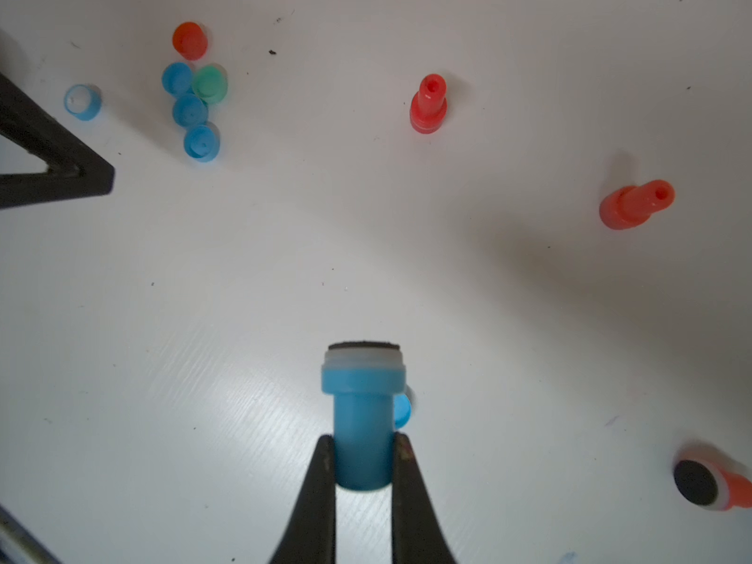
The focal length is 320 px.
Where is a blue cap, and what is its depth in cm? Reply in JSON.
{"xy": [200, 142], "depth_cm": 24.5}
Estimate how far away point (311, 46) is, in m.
0.249
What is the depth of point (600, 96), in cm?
23.2
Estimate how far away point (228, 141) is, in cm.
24.7
